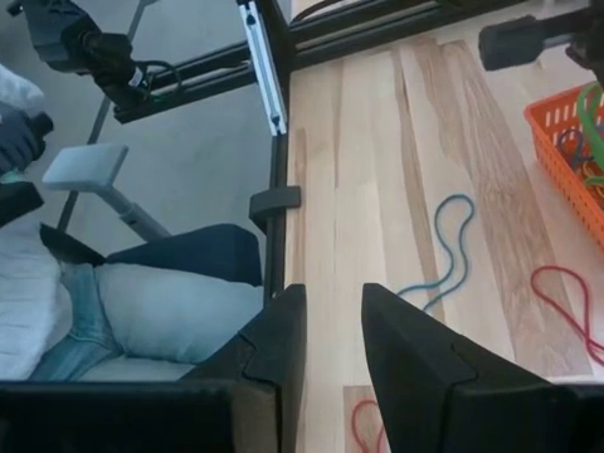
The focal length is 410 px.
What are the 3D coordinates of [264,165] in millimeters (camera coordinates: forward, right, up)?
(1582, -145, 237)

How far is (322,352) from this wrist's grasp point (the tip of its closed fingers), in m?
0.259

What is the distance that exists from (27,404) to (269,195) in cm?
41.6

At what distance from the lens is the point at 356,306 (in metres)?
0.362

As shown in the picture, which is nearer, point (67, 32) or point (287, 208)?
point (287, 208)

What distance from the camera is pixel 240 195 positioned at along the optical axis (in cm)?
154.9

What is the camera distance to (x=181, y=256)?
31.56 inches

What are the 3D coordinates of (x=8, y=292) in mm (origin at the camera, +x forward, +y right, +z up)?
(586, -431, -97)

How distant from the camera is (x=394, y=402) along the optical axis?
8.1 centimetres

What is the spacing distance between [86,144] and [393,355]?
238.0 cm

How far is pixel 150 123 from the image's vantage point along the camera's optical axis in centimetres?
199.7

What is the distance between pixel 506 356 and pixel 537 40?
217 mm

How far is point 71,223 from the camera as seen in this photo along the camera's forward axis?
189.1 cm

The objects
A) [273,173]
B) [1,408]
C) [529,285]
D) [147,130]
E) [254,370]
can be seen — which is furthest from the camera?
[147,130]

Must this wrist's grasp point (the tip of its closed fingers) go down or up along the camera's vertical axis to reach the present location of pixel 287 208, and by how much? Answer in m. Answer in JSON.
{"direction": "up", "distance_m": 0.039}

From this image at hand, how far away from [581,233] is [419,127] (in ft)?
0.598

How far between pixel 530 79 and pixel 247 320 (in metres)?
0.498

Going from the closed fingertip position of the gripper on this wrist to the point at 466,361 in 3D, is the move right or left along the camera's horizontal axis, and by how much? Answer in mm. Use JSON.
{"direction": "right", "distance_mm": 17}

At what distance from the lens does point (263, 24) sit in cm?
48.3

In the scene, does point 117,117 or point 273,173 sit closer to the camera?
point 273,173

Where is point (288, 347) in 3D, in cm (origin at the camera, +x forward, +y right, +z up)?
(6.9, -0.2, -2.1)

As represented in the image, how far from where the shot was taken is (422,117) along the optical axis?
0.436m

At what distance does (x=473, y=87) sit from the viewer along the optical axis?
43.1cm

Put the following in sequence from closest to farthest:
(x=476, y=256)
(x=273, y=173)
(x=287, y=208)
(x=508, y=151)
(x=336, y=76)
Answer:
(x=476, y=256)
(x=508, y=151)
(x=287, y=208)
(x=273, y=173)
(x=336, y=76)

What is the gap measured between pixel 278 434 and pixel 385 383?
35 millimetres

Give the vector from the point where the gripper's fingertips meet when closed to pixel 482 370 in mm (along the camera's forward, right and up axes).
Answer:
(-47, 18, -3)

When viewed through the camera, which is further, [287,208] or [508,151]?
[287,208]
